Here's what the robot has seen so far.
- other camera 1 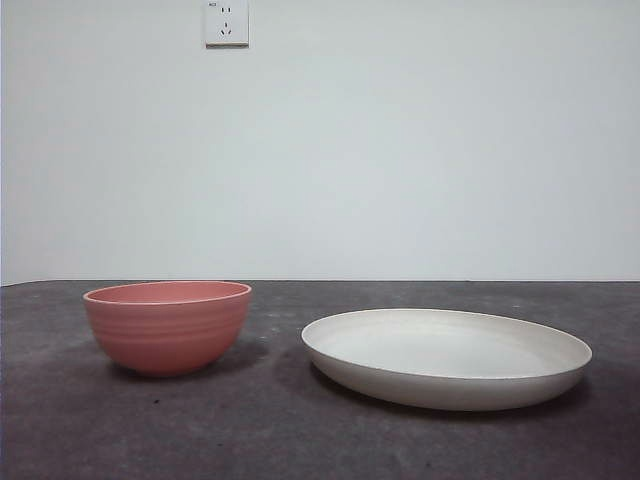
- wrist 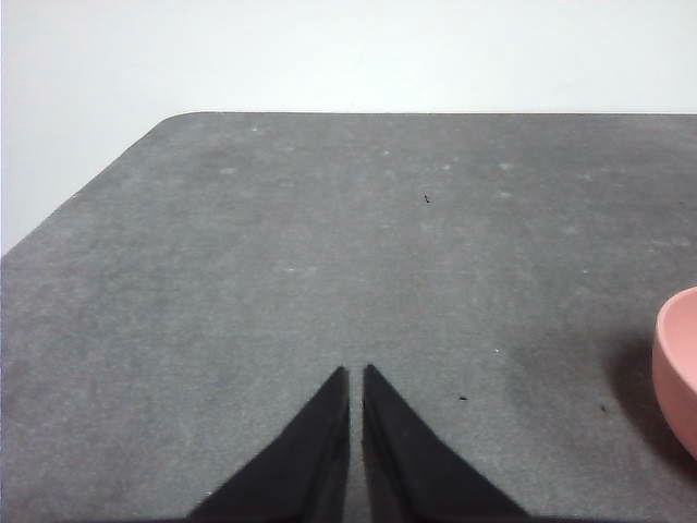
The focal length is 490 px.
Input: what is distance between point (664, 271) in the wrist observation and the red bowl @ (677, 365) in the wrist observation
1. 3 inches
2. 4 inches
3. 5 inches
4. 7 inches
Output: 4. 7 inches
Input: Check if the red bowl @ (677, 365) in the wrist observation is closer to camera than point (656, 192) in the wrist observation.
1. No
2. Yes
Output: 2. Yes
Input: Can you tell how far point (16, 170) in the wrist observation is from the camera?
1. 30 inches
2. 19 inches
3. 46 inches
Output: 1. 30 inches
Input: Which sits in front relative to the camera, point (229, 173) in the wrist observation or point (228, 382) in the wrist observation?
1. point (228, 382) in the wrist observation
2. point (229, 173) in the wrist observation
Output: 1. point (228, 382) in the wrist observation
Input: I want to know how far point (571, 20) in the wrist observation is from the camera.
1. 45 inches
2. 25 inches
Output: 2. 25 inches
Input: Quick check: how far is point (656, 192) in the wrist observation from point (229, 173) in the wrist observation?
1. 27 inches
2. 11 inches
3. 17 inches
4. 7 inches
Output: 3. 17 inches
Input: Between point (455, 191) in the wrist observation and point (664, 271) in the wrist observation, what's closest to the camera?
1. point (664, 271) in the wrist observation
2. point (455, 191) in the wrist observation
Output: 1. point (664, 271) in the wrist observation
